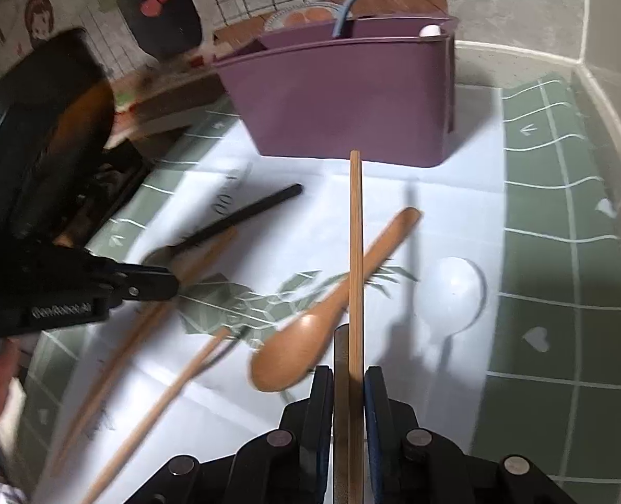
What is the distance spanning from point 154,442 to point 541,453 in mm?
215

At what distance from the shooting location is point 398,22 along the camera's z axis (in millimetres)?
207

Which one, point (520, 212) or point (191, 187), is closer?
point (520, 212)

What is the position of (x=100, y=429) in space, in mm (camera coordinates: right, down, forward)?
(-165, 124, 177)

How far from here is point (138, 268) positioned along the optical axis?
196 mm

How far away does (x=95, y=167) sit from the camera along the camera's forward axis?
0.324 m

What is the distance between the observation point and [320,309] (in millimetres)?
177

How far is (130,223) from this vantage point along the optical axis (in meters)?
0.291

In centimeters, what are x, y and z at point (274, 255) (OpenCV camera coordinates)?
(-2.5, 0.2, 22.1)

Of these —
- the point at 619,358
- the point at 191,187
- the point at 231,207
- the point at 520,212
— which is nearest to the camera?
the point at 619,358

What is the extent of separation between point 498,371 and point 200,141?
38.0 cm

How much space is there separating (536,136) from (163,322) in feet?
1.093

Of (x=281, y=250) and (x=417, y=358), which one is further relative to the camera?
(x=281, y=250)

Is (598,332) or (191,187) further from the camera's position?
(191,187)

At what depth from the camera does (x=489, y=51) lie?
25.6 centimetres

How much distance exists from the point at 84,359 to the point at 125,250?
0.358ft

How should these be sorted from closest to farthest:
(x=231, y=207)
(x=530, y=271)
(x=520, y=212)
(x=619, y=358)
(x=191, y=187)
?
1. (x=619, y=358)
2. (x=530, y=271)
3. (x=520, y=212)
4. (x=231, y=207)
5. (x=191, y=187)

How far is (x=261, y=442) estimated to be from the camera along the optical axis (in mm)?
72

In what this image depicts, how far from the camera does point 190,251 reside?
0.253 m

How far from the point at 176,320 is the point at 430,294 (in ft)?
0.563

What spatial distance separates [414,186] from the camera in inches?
8.76

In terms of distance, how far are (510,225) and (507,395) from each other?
0.363ft

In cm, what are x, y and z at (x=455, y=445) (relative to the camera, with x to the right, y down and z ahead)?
(3.6, 4.9, 6.6)
